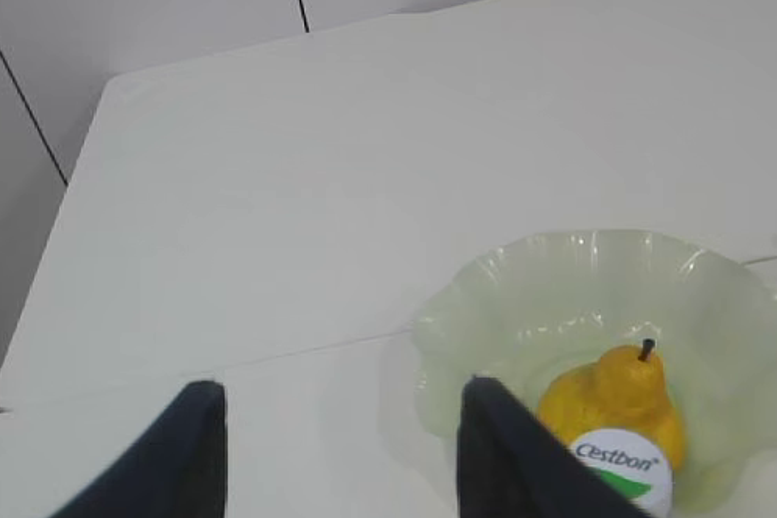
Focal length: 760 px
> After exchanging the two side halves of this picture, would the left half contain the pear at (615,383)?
yes
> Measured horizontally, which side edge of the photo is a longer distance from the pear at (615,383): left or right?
left
